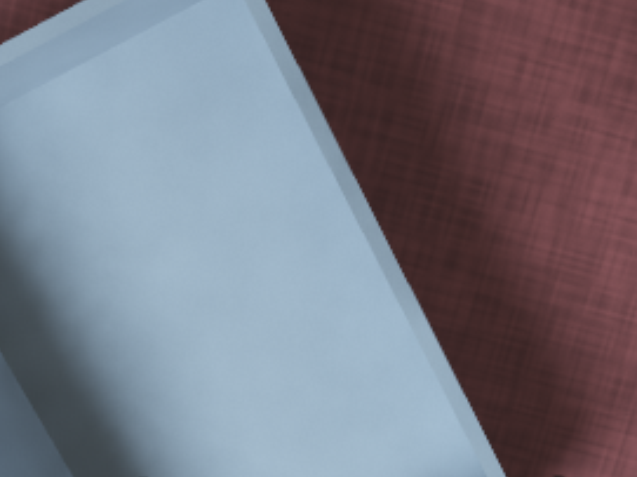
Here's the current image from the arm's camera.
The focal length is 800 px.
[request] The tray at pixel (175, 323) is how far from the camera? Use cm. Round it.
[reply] Approx. 23 centimetres
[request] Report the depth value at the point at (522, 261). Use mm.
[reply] Approx. 229 millimetres
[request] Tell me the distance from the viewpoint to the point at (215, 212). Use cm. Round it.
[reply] Approx. 23 centimetres
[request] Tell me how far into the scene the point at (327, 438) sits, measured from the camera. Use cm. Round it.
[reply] Approx. 23 centimetres
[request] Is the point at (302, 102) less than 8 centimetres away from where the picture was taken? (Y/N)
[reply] N
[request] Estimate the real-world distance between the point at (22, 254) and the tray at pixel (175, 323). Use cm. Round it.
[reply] Approx. 5 centimetres
